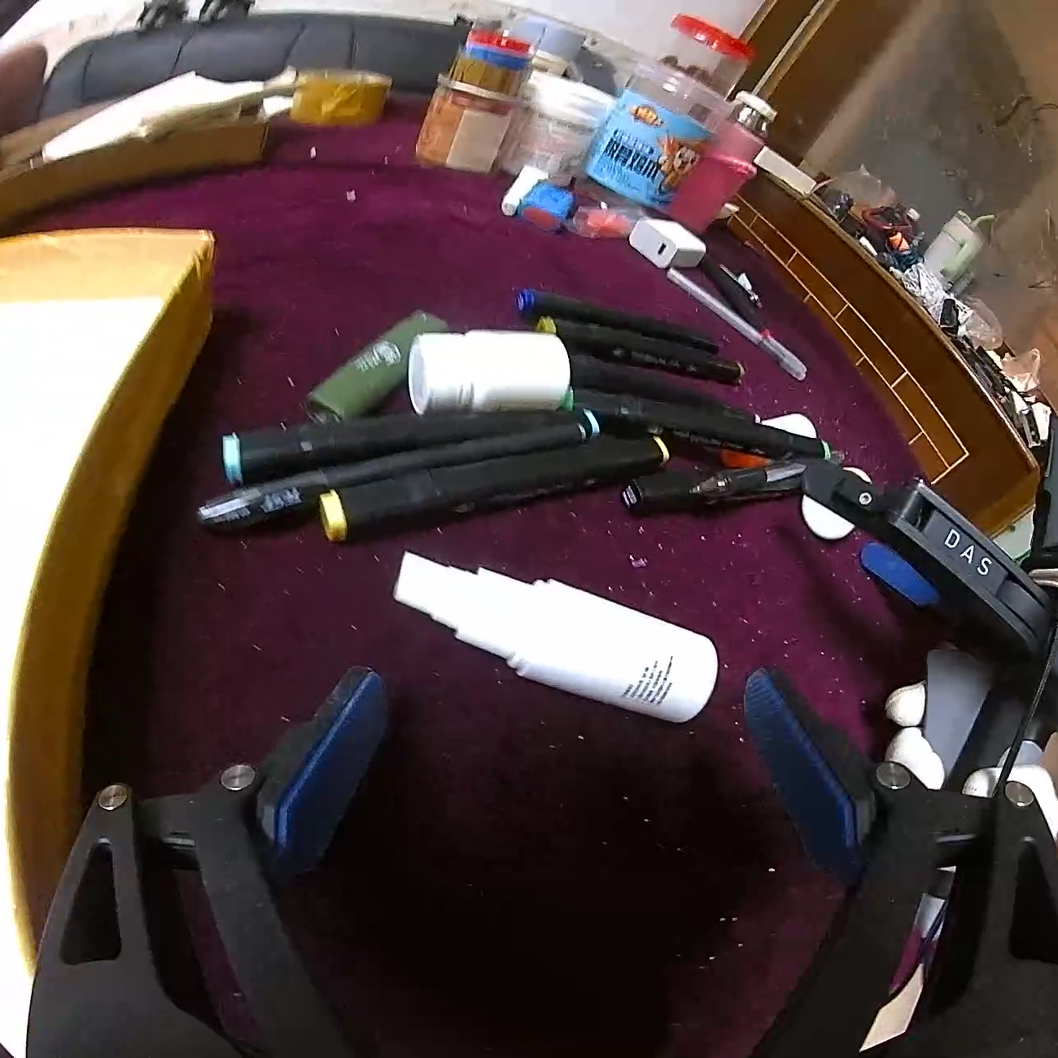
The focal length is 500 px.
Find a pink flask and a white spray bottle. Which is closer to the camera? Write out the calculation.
Pink flask: pixel (713, 187), depth ≈ 42.7 cm
White spray bottle: pixel (557, 643), depth ≈ 14.6 cm
Comparison: 14.6 < 42.7
Closer to the camera: white spray bottle
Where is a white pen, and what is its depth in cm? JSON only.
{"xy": [736, 322], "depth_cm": 37.5}
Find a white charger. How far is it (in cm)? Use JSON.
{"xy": [667, 243], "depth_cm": 37.1}
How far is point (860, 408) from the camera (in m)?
0.38
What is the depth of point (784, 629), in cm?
21.3
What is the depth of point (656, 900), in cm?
12.7
